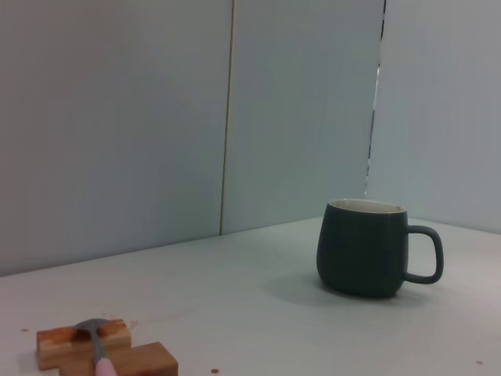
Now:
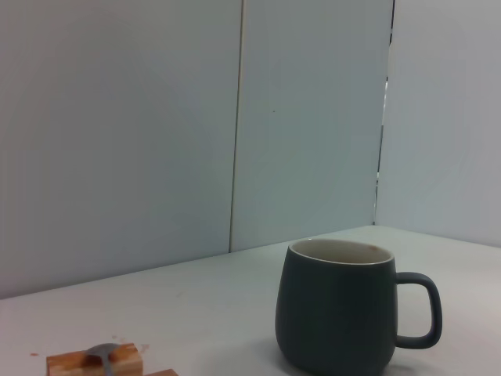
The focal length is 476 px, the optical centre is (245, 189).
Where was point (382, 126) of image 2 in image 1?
[373, 114]
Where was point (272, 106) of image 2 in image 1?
[264, 91]
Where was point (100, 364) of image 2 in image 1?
[89, 338]
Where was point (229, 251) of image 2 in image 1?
[220, 234]
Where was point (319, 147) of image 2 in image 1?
[311, 133]
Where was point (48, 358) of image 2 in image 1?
[38, 333]
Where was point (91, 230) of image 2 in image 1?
[82, 211]
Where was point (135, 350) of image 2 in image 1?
[123, 325]
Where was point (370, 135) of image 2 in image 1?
[362, 122]
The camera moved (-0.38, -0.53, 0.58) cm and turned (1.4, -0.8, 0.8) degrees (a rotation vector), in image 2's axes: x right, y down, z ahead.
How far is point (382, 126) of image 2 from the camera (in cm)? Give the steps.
In image 1: (373, 114)
Lens distortion: small
With the camera's turn undone = (373, 114) rotated by (-1.4, 0.8, -0.8) degrees = (379, 124)
Parallax in x = 379 - 382 = -3 px, too small to triangulate
Depth by eye ≈ 92.3 cm
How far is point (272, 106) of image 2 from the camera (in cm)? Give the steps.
In image 1: (264, 91)
Lens distortion: small
With the camera's turn undone = (264, 91) rotated by (-1.4, 0.8, -0.8) degrees = (269, 103)
Parallax in x = 269 - 272 = -3 px, too small to triangulate
Depth by eye ≈ 68.9 cm
